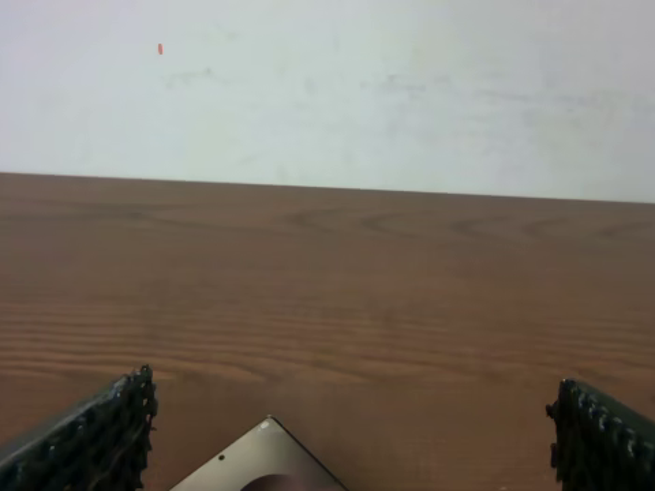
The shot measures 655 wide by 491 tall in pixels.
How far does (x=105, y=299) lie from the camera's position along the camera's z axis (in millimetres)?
392

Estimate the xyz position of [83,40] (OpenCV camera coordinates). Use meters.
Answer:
(-0.276, -0.233, 0.524)

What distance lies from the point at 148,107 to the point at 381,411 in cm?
46.2

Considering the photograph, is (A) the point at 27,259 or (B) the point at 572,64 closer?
(A) the point at 27,259

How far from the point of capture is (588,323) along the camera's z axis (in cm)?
38.3

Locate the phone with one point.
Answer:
(262,458)

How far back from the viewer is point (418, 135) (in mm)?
577

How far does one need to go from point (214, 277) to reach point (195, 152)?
0.231 m

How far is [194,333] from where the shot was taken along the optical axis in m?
0.358

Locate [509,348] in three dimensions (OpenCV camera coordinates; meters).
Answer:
(0.150, 0.085, 0.353)

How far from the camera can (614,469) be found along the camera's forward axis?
7.0 centimetres

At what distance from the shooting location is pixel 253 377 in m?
0.322

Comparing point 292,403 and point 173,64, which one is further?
point 173,64

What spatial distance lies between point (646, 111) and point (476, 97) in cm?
24.2

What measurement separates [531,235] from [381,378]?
1.035 feet

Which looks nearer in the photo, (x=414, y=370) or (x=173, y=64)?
(x=414, y=370)

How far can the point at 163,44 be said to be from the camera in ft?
1.723

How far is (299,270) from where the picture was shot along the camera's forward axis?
1.442 feet
